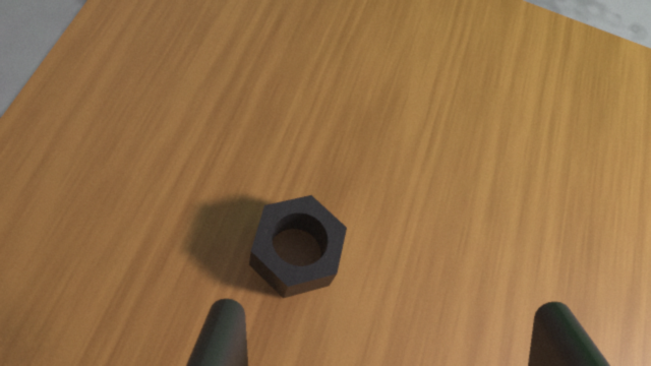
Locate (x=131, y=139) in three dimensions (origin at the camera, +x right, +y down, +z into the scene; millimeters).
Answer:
(-79, -18, 230)

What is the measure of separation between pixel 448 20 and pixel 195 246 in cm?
17.2

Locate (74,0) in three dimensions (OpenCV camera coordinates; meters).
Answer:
(-0.114, -0.083, 0.256)

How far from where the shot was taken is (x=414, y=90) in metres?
0.27

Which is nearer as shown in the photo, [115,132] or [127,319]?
[127,319]

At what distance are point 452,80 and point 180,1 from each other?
5.31 inches

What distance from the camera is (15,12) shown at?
24.8 centimetres

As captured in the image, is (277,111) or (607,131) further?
(607,131)

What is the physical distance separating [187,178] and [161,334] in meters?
0.06

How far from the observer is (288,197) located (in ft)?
0.76

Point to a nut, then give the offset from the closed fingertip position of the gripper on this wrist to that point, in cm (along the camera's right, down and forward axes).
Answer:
[309, 223], offset (-2.0, -2.0, 9.3)

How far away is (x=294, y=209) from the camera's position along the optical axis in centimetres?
21.0

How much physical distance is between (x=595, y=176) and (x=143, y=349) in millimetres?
209

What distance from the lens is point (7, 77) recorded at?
0.766ft

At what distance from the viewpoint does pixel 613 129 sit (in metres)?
0.28

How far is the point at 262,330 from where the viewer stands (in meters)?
0.21

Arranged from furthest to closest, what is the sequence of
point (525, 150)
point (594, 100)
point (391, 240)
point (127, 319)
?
point (594, 100), point (525, 150), point (391, 240), point (127, 319)

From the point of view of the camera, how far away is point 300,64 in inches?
10.27
